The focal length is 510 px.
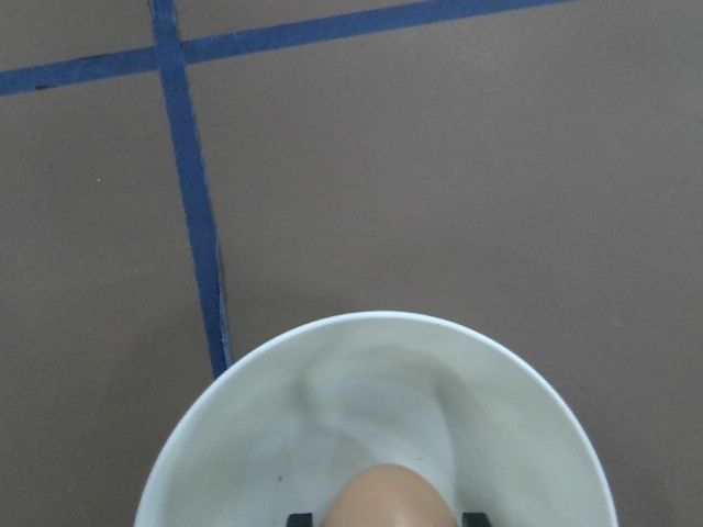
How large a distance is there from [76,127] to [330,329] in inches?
4.99

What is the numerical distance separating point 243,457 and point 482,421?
0.077 m

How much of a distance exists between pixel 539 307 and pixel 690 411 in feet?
0.216

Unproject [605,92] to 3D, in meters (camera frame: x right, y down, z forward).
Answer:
(0.102, -0.070, 0.205)

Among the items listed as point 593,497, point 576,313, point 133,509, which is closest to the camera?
point 593,497

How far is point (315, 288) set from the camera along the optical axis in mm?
183

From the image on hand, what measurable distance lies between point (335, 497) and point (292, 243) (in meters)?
0.088

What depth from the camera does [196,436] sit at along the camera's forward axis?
136 mm

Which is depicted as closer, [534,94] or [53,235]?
[53,235]

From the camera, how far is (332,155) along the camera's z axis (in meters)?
0.193

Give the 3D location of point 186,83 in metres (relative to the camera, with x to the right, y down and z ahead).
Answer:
(-0.063, -0.069, 0.194)

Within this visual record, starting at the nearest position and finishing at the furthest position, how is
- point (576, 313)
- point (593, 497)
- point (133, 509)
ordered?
point (593, 497) < point (133, 509) < point (576, 313)

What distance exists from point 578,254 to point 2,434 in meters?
0.211

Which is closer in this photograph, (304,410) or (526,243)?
(304,410)

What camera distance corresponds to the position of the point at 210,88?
0.194 meters

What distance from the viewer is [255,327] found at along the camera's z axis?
179 mm

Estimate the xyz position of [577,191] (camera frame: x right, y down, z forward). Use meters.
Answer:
(0.087, -0.029, 0.197)

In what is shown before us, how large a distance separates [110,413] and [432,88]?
166mm

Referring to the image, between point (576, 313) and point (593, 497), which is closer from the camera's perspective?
point (593, 497)

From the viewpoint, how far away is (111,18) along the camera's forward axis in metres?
0.196

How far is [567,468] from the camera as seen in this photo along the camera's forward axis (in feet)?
0.473

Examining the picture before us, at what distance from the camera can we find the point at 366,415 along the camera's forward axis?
173 millimetres

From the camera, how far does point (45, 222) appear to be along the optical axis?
0.593 ft
